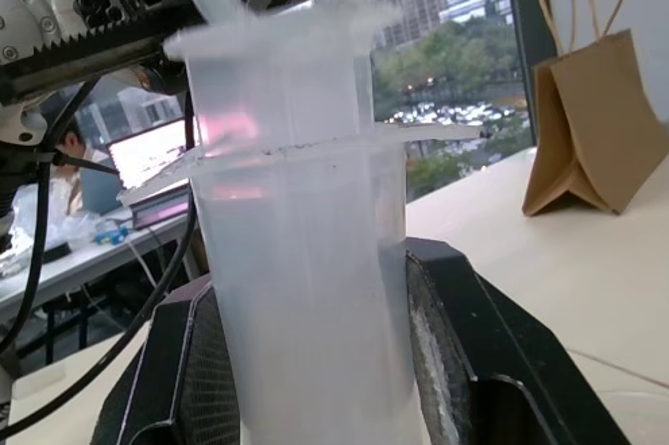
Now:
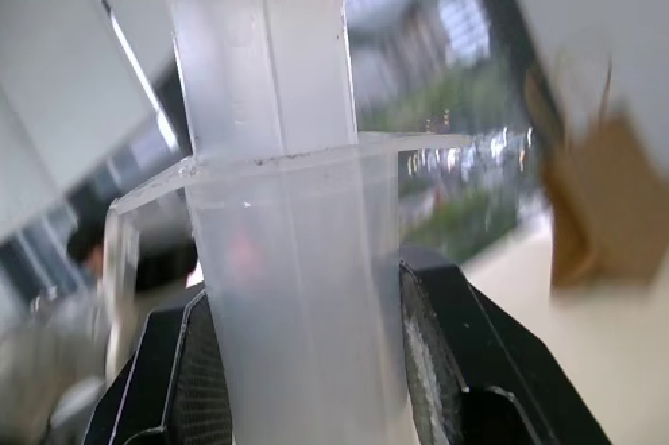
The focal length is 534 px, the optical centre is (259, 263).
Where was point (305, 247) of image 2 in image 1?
moved
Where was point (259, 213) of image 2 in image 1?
moved
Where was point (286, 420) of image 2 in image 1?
moved
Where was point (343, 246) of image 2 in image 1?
moved
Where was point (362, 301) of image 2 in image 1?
moved
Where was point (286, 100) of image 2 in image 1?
moved
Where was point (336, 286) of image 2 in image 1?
moved
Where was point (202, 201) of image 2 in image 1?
moved
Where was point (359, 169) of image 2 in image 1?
moved
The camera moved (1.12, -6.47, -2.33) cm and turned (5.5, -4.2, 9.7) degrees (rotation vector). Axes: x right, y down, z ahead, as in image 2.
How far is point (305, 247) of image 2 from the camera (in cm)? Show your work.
Same point in image 1: it moved, so can't triangulate
Estimated depth ≈ 8.1 cm
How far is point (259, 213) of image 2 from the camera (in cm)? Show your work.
Same point in image 1: it moved, so can't triangulate
Estimated depth ≈ 8.0 cm
